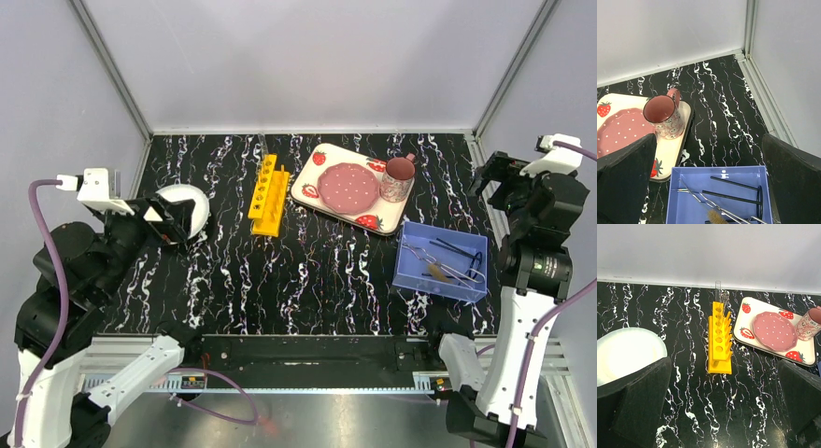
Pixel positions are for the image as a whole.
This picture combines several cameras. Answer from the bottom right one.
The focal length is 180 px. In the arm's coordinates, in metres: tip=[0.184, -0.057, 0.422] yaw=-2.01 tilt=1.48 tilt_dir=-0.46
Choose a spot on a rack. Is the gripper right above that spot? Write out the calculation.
Rack: at (719, 341)
Going straight down, the gripper lands at: (689, 431)
Error right in the image ≈ 0.054 m
Error up in the image ≈ 0.247 m
Image right, in the arm's axes = (cos(yaw), sin(yaw)) = (cos(-2.01), sin(-2.01)) = (-0.425, -0.905)
Image up, in the arm's axes = (-sin(yaw), cos(yaw)) = (0.905, -0.425)
Move = error right * image right + error up * image up = 0.054 * (-0.425, -0.905) + 0.247 * (0.905, -0.425) = (0.201, -0.154) m
New position = tip + move = (0.184, -0.057) + (0.201, -0.154) = (0.385, -0.211) m
Distance to move = sqrt(0.201^2 + (-0.154)^2) = 0.253 m
Lined up (within 0.02 m)? 0.253 >= 0.02, so no
